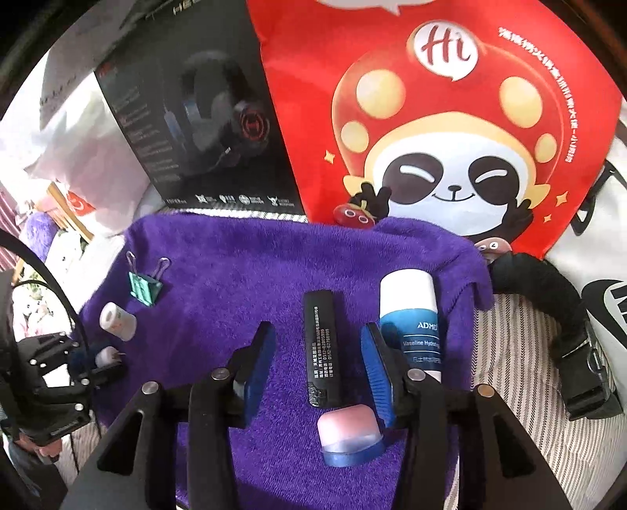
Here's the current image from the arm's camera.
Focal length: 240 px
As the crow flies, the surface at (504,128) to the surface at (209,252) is 9.7 in.
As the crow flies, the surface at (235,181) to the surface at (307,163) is 3.6 in.
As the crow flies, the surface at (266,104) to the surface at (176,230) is 5.9 in.
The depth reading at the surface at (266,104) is 5.5 in.
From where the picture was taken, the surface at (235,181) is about 8.4 in away.
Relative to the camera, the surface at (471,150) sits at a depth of 4.1 in.
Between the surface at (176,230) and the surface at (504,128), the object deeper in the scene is the surface at (176,230).
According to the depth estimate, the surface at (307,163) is 6.2 in from the camera.
